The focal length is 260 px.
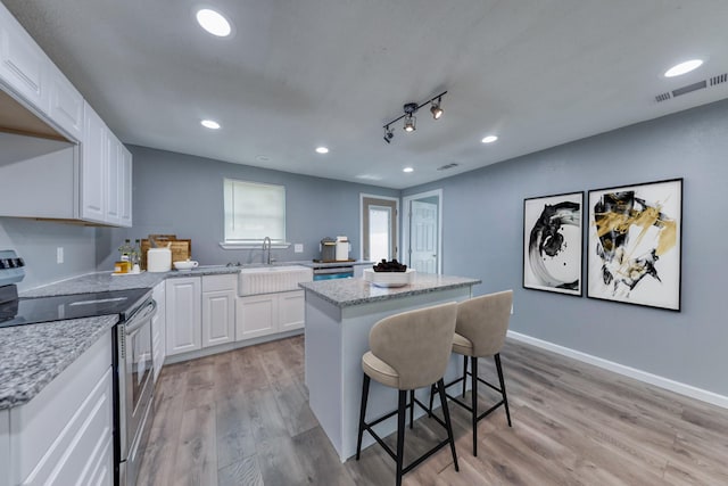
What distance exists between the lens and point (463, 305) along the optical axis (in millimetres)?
1669

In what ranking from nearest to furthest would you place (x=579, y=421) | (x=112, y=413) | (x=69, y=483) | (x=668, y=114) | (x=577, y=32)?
(x=69, y=483) → (x=112, y=413) → (x=577, y=32) → (x=579, y=421) → (x=668, y=114)

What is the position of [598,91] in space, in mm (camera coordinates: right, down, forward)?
(1759, -1133, 1928)

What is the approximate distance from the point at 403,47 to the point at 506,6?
1.72 feet

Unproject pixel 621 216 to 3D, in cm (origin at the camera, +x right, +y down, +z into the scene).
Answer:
(253, -26, 253)

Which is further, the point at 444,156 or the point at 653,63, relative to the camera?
the point at 444,156

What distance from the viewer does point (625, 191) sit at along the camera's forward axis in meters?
2.51

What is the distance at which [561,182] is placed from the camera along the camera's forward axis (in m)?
2.98

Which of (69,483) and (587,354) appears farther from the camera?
(587,354)

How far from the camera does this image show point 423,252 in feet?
16.8

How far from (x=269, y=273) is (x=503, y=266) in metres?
3.13

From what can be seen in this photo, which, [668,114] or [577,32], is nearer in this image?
[577,32]

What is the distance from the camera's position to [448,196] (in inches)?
173

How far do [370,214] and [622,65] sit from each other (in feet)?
12.4

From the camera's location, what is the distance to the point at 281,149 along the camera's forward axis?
3.13 meters

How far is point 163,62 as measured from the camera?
63.5 inches

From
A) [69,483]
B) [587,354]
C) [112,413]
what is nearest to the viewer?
[69,483]

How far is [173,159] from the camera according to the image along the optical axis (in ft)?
10.6

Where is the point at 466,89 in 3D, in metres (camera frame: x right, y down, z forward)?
(0.76, -1.13, 1.90)

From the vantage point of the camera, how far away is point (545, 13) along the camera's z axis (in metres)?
1.27

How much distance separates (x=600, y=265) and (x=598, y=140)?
1305 mm

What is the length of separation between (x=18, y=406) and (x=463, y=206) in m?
4.38

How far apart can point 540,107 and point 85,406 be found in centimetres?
328
